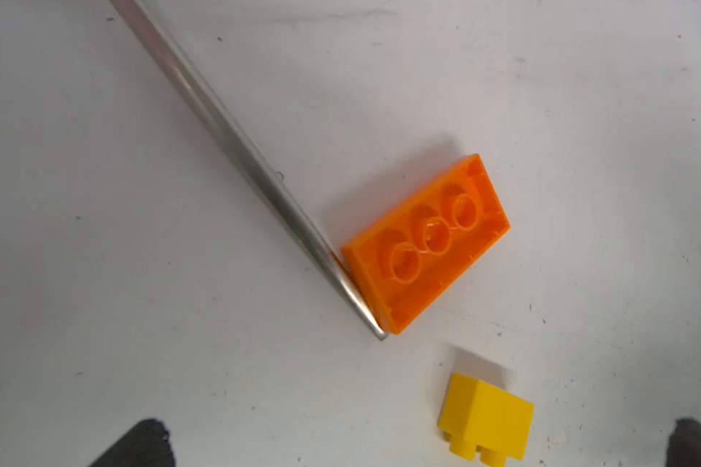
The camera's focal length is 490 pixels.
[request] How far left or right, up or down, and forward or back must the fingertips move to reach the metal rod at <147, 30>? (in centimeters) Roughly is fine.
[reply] 7 left, 6 up and 7 forward
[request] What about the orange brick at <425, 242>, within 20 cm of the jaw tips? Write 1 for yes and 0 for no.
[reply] 1
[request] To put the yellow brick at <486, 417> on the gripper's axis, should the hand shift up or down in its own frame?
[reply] down
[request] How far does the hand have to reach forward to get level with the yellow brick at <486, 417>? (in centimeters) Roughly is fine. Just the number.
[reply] 5
